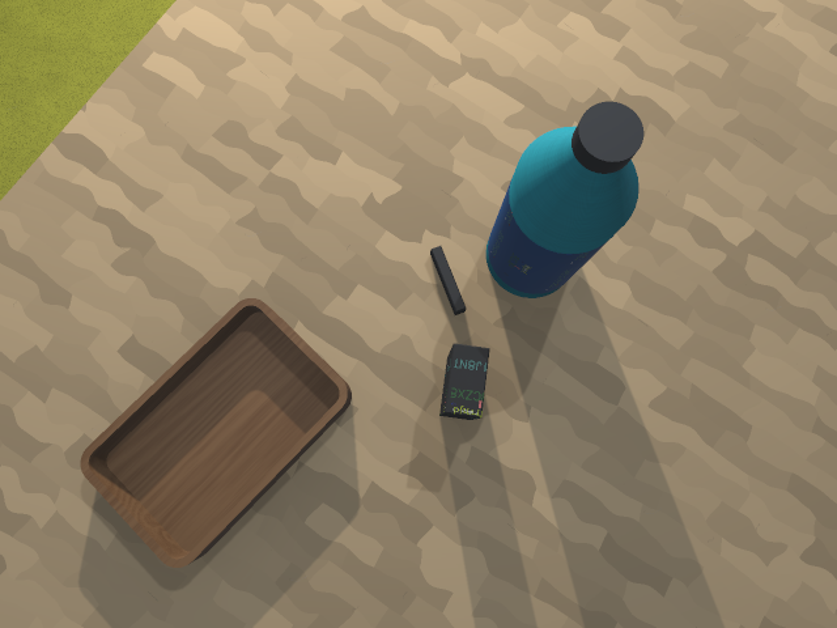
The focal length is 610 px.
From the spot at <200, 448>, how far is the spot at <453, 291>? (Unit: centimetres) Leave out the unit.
21.6
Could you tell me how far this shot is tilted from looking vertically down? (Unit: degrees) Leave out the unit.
11
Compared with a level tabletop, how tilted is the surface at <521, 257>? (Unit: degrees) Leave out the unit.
90
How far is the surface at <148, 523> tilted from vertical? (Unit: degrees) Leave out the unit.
2
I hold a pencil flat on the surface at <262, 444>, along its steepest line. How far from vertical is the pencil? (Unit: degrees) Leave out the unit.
90
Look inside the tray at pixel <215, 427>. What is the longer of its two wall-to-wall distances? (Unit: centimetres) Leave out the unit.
15.6
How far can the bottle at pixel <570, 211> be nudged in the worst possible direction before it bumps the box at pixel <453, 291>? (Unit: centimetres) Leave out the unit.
3.0
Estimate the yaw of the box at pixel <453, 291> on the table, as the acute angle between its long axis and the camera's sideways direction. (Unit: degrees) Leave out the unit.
69
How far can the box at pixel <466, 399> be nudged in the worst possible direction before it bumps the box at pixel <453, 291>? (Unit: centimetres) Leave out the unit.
3.2
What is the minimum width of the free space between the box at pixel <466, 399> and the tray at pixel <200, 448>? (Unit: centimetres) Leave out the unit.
6.6
